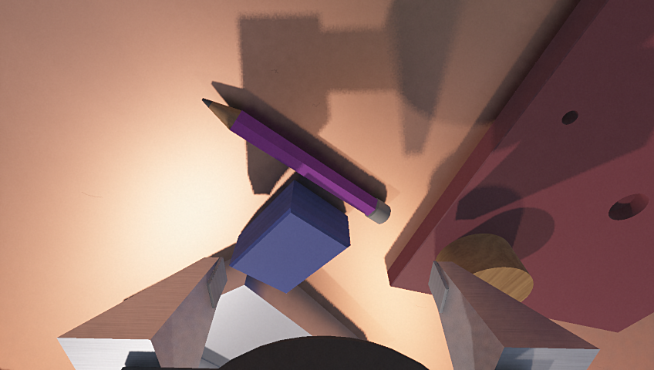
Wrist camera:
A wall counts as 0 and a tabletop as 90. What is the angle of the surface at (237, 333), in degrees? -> 90 deg
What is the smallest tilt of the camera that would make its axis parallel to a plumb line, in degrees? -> 36 deg
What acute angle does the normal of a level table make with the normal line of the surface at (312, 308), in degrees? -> 90 deg
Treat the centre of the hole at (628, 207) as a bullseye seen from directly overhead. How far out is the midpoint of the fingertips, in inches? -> 5.9 in
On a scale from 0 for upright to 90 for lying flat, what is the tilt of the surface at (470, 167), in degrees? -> 0 deg
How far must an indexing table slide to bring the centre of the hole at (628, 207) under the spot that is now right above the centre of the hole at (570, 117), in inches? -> 2.7 in
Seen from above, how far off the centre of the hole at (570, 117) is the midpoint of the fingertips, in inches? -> 4.6 in
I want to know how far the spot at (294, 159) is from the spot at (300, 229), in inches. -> 1.2 in
